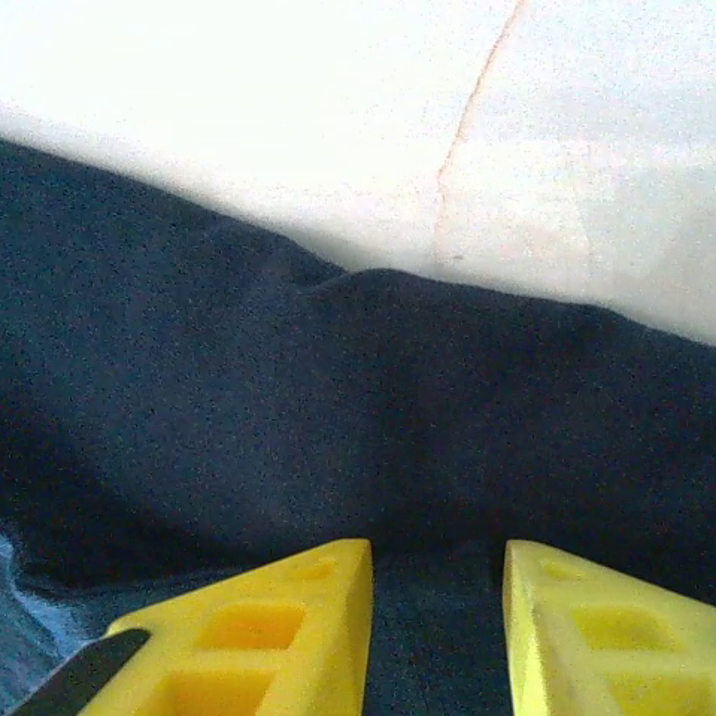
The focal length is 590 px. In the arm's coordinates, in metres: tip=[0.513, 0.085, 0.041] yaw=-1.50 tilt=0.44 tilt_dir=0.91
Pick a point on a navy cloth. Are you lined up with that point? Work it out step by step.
Navy cloth: at (188, 396)
Spot straight below the gripper: (455, 541)
Error right in the image: about -0.057 m
Error up in the image: about 0.021 m
Image right, in the arm's axes = (cos(yaw), sin(yaw)) = (cos(-1.50), sin(-1.50)) = (0.071, -0.997)
Image up, in the arm's axes = (-sin(yaw), cos(yaw)) = (0.997, 0.071)
Move = error right * image right + error up * image up = -0.057 * (0.071, -0.997) + 0.021 * (0.997, 0.071) = (0.017, 0.058) m
Goal = tip + move = (0.513, 0.085) + (0.017, 0.058) = (0.530, 0.143) m
Length of the move = sqrt(0.017^2 + 0.058^2) = 0.060 m
Lined up (within 0.02 m)? 0.060 >= 0.02, so no
